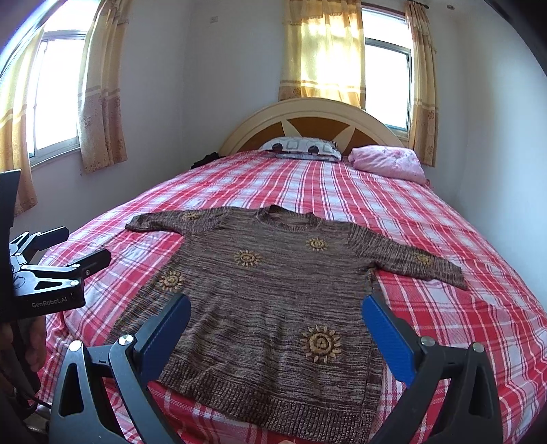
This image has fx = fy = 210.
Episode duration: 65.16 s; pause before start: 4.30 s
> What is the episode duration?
65.16 s
> Not the pixel distance, the real one: how far is point (267, 168) from the hem at (274, 400)? (Unit: centimetres) A rough figure will do. Spell it out.
one hundred eighteen centimetres
> Is point (248, 69) at less than 70 centimetres from the camera? (Y/N)
N
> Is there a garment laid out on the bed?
Yes, a dark brown one.
> Looking at this photo, what's the depth of the hem at (274, 400)? (Unit: centimetres) A rough figure will do. Spell it out.
eighteen centimetres
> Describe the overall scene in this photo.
A bedroom with pale walls has a large bed with a curved wooden headboard and a red and white striped cover. A dark brown long-sleeved garment with flower designs is spread out on the bed, and pillows lie by the headboard. Light comes through two windows with yellowish curtains, and blue and black gripper parts show at the bottom edge.
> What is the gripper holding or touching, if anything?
The grippers don't appear to be holding anything.
> Find the distance between point (133, 197) and the camera. (Unit: centimetres) A rough figure will do. Spell it out.
one hundred forty-seven centimetres
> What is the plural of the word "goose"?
Geese
